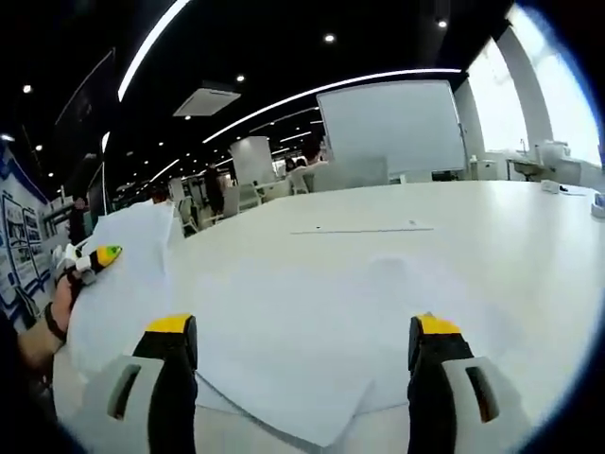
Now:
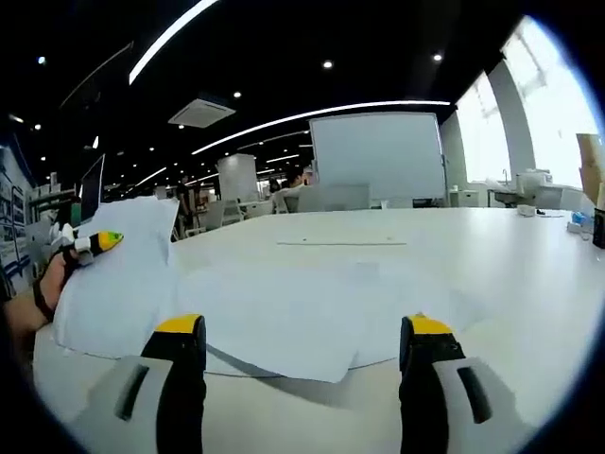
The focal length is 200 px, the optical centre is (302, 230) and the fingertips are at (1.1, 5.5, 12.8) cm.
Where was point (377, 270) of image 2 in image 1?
[396, 267]
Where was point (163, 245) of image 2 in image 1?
[159, 255]
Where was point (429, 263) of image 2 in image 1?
[454, 257]
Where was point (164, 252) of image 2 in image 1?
[160, 262]
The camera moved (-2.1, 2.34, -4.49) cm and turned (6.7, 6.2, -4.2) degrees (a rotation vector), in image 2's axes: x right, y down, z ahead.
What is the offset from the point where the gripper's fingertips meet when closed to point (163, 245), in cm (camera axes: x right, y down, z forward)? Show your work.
Match in image 1: (159, 255)
Lens distortion: too large to triangulate
Depth by eye ≈ 24.8 cm
Right of the camera ≈ -21.1 cm
Down from the camera ≈ 2.3 cm
From the fingertips = (right, down, depth) - fingertips = (-21.1, 2.3, 24.8) - (1.1, 5.5, 12.8) = (-22.2, -3.2, 12.0) cm
Would closing now pinch that exact spot? no
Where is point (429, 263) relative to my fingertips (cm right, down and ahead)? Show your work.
Match in image 1: (454, 257)
Lens distortion: too large to triangulate
Depth by eye ≈ 25.8 cm
Right of the camera ≈ 19.3 cm
Down from the camera ≈ 5.1 cm
From the fingertips = (right, down, depth) - fingertips = (19.3, 5.1, 25.8) - (1.1, 5.5, 12.8) = (18.2, -0.4, 13.0) cm
Would closing now pinch that exact spot? no
